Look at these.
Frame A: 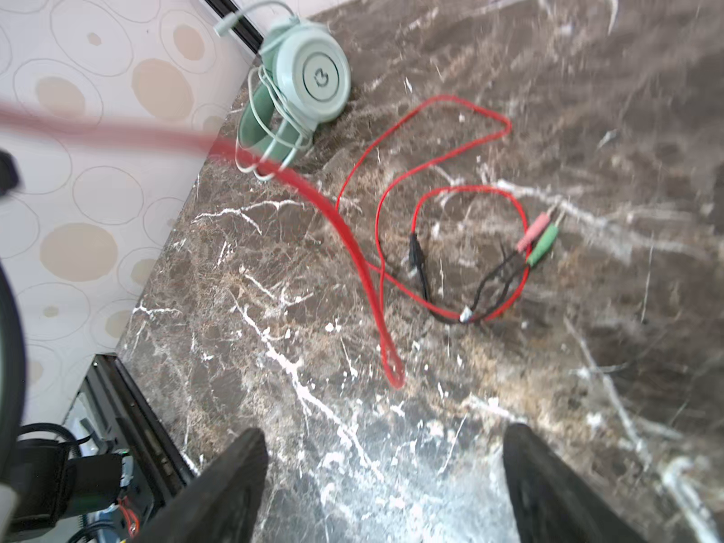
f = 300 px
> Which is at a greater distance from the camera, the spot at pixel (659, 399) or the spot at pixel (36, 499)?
the spot at pixel (36, 499)
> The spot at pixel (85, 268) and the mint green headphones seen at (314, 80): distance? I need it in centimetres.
57.0 cm
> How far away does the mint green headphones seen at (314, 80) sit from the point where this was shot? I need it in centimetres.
39.4 cm
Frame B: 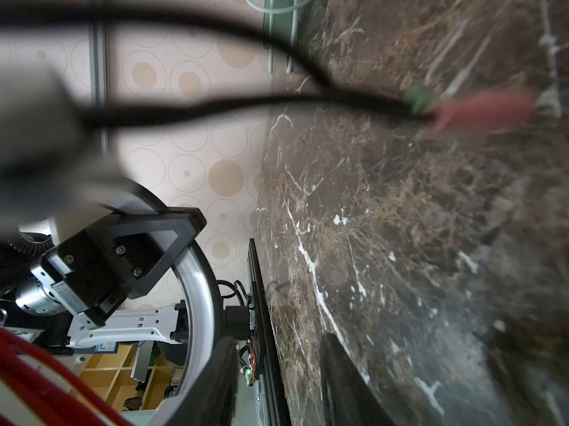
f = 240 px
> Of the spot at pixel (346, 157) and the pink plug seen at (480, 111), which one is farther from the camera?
the spot at pixel (346, 157)
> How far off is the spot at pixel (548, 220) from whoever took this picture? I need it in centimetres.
6.7 cm
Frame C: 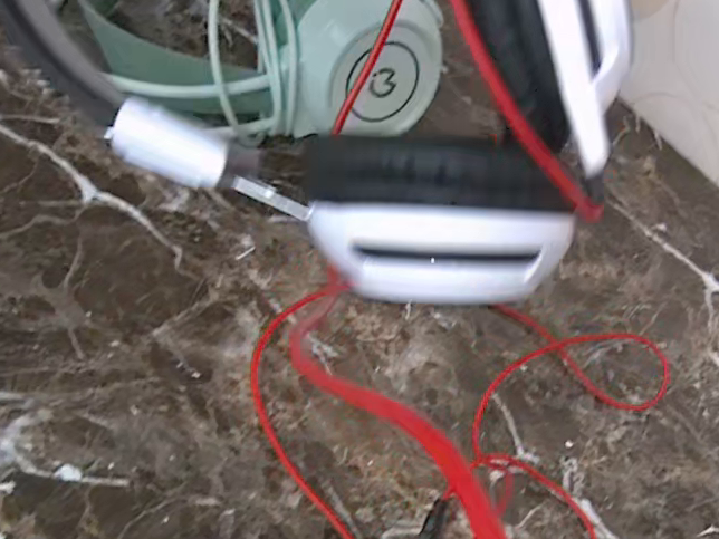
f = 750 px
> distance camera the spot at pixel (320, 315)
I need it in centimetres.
46.7 cm
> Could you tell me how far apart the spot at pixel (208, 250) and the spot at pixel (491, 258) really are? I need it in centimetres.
24.9 cm
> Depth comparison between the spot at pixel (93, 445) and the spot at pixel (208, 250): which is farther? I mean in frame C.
the spot at pixel (208, 250)
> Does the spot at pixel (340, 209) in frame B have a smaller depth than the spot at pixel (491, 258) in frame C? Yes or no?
yes
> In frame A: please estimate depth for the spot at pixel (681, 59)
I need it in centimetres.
21.0 cm
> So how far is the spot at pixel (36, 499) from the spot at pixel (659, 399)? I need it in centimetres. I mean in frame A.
58.8 cm
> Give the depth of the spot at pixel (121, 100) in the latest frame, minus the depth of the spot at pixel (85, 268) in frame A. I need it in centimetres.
-33.6 cm
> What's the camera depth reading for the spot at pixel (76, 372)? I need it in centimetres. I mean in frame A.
65.8 cm
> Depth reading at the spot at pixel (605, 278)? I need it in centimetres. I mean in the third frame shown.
51.5 cm
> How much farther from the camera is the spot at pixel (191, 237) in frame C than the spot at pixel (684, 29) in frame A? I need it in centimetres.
27.6 cm
